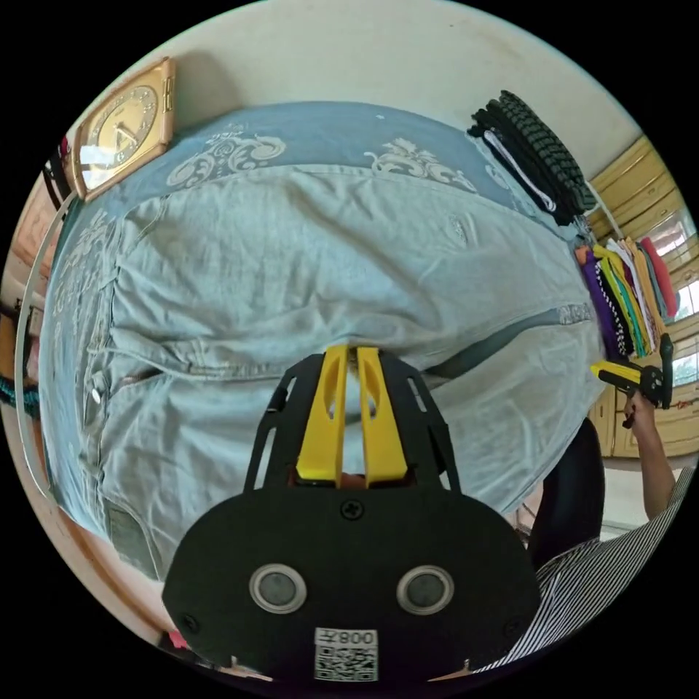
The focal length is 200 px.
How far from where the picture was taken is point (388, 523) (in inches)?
1.73
